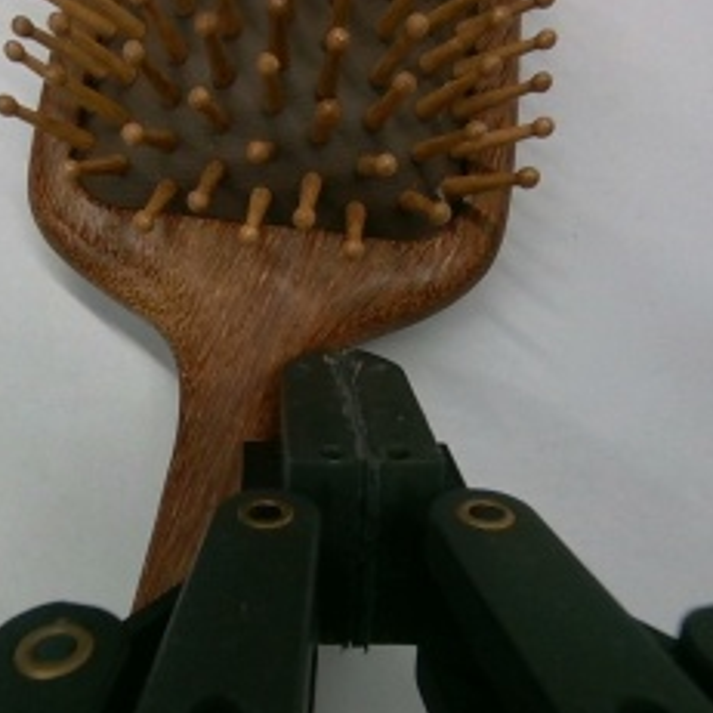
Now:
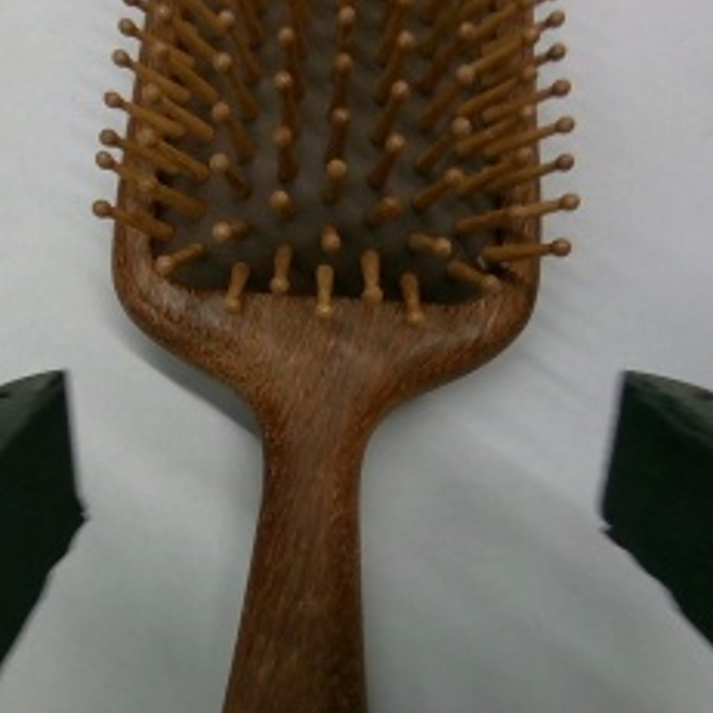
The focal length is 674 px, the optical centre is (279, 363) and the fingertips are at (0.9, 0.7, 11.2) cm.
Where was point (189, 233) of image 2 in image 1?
[110, 142]
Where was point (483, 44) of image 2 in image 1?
out of view
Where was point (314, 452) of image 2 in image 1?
[234, 396]
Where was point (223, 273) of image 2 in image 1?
[147, 191]
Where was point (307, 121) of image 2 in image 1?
[248, 20]
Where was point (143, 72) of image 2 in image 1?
out of view
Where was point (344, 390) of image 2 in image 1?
[273, 329]
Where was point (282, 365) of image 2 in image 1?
[206, 298]
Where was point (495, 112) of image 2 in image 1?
[468, 24]
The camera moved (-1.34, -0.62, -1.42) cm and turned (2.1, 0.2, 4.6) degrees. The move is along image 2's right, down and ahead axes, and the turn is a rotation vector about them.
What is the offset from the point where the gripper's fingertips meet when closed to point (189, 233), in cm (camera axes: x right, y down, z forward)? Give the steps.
Same point in image 1: (110, 142)
Lens distortion: small
Without the rotation = (110, 142) rotated by (-2.1, -0.2, -4.6) degrees = (93, 183)
Disparity in x = 93 - 189 = -96 px
Pixels from centre = 93 - 279 = -186 px
Depth = (focal length * move right - pixels from centre * move ahead) / disparity = (674 * (-1.34) - (-186) * (-1.42)) / (-96) = (-903.16 - 264.12) / (-96) = -1167.28 / (-96) = 12.2 cm
Right of the camera = (x - centre x) * depth / focal length = (189 - 279) * 12.2 / 674 = -1.6 cm
Down from the camera = (y - centre y) * depth / focal length = (233 - 363) * 12.2 / 674 = -2.4 cm
From the fingertips = (right, down, depth) - fingertips = (-1.6, -2.4, 12.2) - (0.9, 0.7, 11.2) = (-2.5, -3.1, 1.0) cm
Would closing now pinch that exact spot? no
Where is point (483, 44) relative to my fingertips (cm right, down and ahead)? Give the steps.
Same point in image 1: out of view, so can't triangulate
Estimated depth ≈ 11.8 cm
Right of the camera = (x - centre x) * depth / focal length = (483 - 279) * 11.8 / 674 = 3.6 cm
Down from the camera = (y - centre y) * depth / focal length = (44 - 363) * 11.8 / 674 = -5.6 cm
From the fingertips = (right, down, depth) - fingertips = (3.6, -5.6, 11.8) - (0.9, 0.7, 11.2) = (2.7, -6.3, 0.6) cm
Would closing now pinch that exact spot? no
